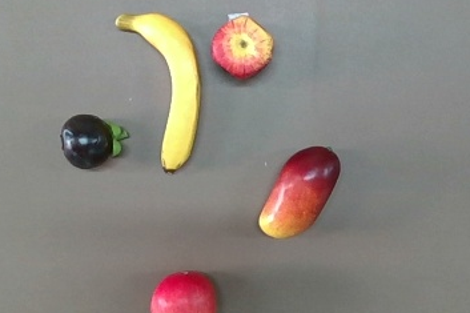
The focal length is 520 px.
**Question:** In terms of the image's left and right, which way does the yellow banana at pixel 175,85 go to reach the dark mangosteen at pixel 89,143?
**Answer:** Left

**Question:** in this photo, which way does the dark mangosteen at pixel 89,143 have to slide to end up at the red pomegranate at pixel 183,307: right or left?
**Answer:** Right

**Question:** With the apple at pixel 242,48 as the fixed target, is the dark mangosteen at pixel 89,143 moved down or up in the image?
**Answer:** Up

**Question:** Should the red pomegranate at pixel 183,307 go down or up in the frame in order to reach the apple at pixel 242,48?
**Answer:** Up

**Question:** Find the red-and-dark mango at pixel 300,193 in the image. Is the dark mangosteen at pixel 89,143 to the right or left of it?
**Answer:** Left

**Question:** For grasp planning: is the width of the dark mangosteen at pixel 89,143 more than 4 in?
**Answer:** No

